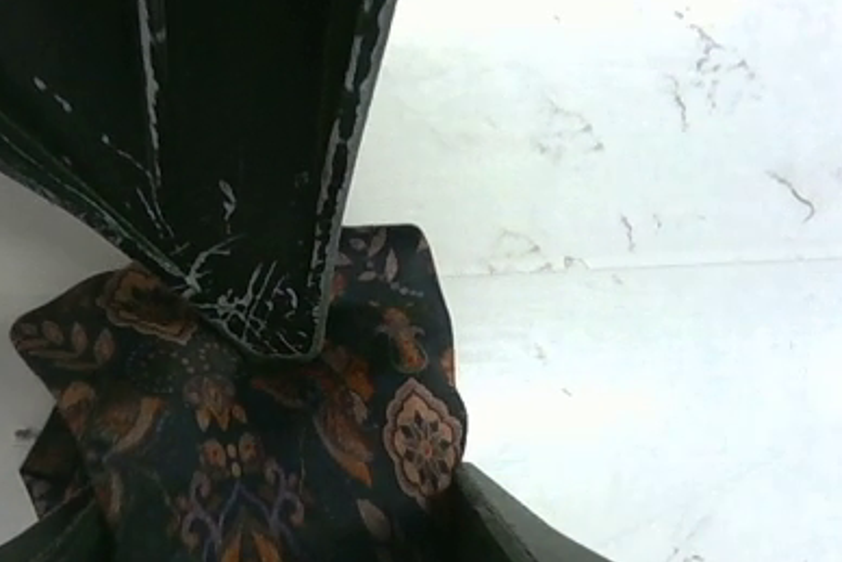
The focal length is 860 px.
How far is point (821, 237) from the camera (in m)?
0.18
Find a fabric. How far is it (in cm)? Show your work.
Pixel: (274, 493)
Opposite edges: (102, 507), (464, 419)
Apparent size = √((464 − 102)² + (507 − 419)²) = 373 px
True size ≈ 5.6 cm
Distance from the camera = focal length × true size / apparent size = 860 × 5.6 / 373 = 12.9 cm
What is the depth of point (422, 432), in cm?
12.9
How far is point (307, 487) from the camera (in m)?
0.12
